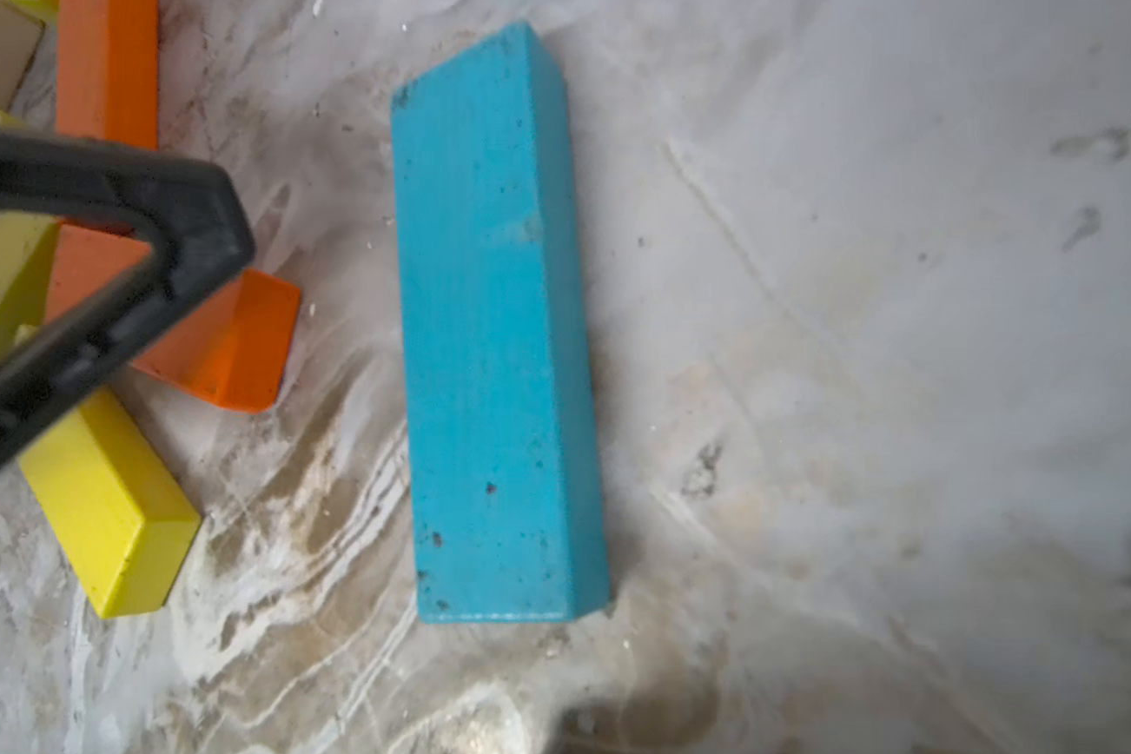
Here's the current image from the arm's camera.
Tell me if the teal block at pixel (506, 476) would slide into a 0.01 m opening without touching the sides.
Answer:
no
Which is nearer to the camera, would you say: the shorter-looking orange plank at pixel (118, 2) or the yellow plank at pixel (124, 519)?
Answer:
yellow plank
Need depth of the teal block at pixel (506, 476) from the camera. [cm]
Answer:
8.9
